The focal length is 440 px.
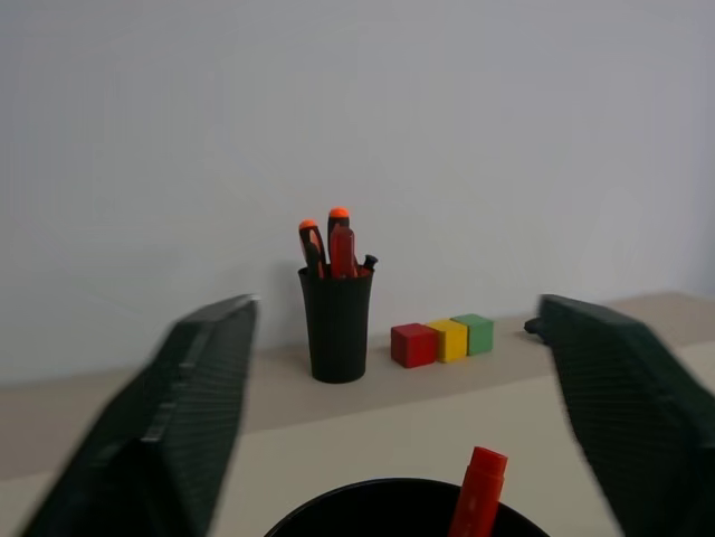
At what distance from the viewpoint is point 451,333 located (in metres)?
0.523

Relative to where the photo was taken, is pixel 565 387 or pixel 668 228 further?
pixel 668 228

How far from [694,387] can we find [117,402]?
8.3cm

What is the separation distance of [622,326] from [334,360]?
1.334ft

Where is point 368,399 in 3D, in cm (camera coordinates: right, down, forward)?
(1.0, 12.7, 42.9)

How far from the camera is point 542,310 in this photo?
0.099 m

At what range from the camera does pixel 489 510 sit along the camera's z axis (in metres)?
0.138

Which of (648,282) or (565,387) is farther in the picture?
(648,282)

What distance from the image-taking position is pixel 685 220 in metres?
0.796

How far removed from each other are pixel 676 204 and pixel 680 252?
90 millimetres

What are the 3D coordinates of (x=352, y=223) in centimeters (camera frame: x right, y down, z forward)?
(-0.7, -6.0, 57.5)

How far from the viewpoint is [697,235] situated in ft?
2.658

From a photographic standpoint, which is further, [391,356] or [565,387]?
[391,356]

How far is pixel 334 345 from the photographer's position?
1.517ft

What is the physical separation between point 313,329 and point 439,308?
9.37 inches

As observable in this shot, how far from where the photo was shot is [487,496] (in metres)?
0.139

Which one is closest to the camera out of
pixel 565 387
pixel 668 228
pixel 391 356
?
pixel 565 387

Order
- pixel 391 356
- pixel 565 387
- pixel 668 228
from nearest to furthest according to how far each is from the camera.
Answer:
pixel 565 387 → pixel 391 356 → pixel 668 228

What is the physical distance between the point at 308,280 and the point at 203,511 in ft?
1.252

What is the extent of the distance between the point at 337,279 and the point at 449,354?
0.177m

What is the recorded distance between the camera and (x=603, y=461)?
0.077m

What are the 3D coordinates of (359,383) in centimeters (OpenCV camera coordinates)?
(0.1, 12.0, 46.8)

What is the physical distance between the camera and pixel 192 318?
0.263 ft
